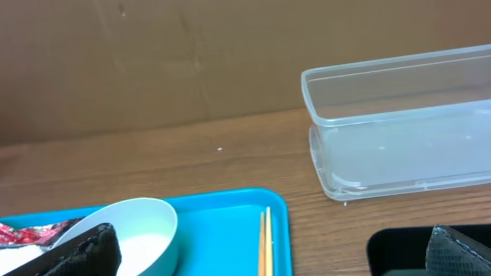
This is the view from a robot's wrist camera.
> Within the frame, could more equal-width items be lined up side by side to the left of the bowl seen at (142, 217) than to its right?
No
> Splitting the photo down the middle, which half would be wrong to throw away if the bowl seen at (142, 217) is needed, right or left?
Left
